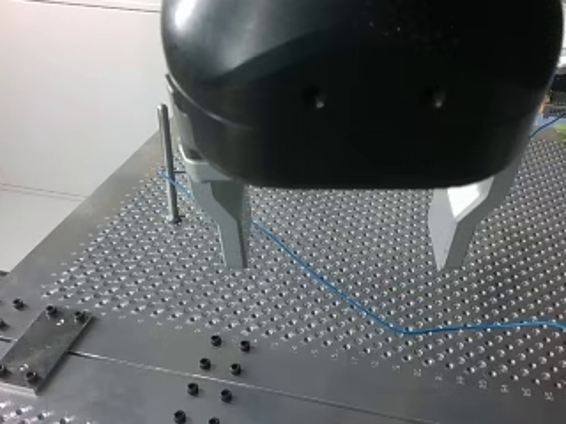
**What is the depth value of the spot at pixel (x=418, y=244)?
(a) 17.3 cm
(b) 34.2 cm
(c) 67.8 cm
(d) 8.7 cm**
(c) 67.8 cm

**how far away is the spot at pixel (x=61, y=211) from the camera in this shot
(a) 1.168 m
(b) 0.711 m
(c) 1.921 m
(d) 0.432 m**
(c) 1.921 m

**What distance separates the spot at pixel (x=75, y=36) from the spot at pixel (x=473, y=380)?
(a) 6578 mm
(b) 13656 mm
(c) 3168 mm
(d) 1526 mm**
(d) 1526 mm

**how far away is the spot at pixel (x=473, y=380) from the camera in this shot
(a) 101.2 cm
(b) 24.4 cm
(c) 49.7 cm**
(c) 49.7 cm

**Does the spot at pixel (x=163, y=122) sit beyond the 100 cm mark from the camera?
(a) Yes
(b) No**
(b) No

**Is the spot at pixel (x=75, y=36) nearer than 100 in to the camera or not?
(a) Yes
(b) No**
(a) Yes

